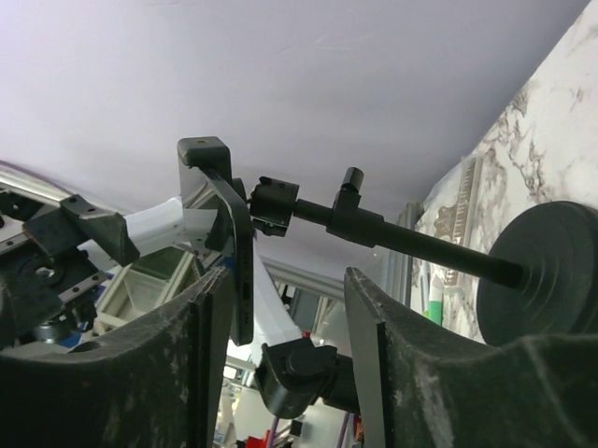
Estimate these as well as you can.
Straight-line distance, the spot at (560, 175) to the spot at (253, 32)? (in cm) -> 36.1 centimeters
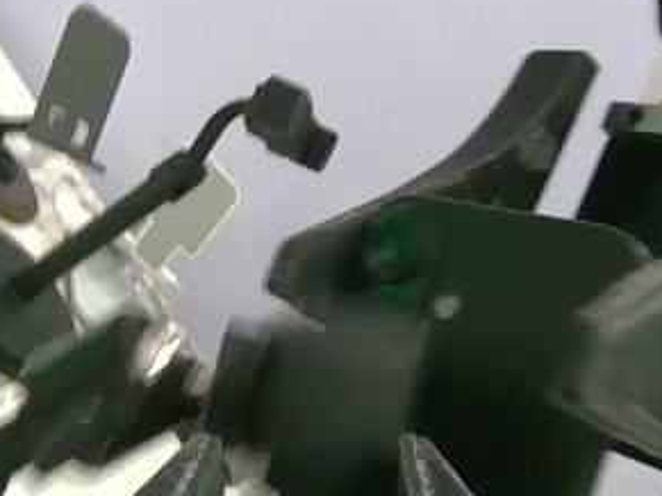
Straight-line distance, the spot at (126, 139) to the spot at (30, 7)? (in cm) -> 14.7 centimeters
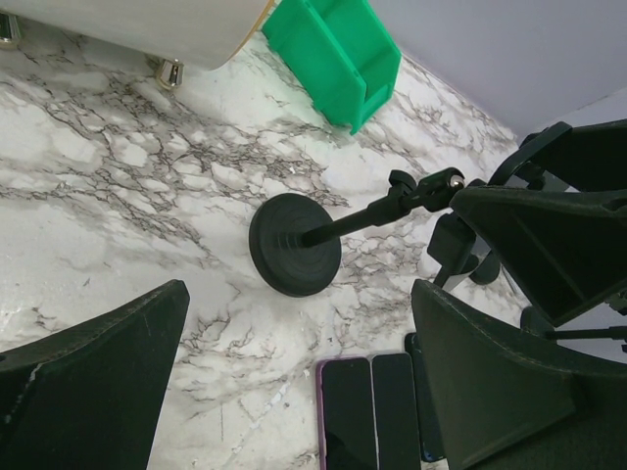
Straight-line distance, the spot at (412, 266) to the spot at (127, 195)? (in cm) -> 37.1 centimeters
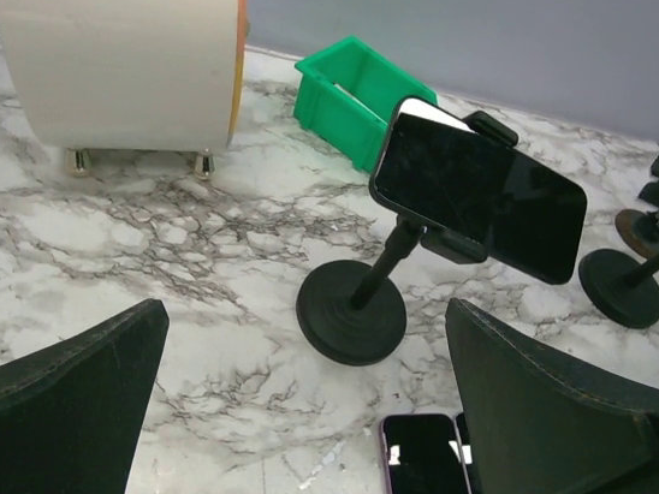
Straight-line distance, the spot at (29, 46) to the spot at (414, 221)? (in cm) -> 29.8 centimeters
